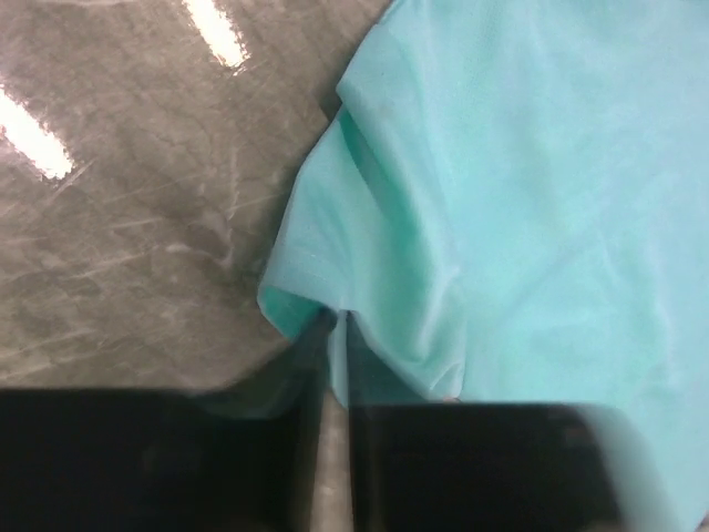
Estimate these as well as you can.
Along the gripper's pointing direction, the cloth at pixel x=501, y=198 lies ahead of the fingertips by 3.2 inches.
Centering the tool tip on the cloth at pixel x=501, y=198 calls for a sideways translation of 3.1 inches to the right.
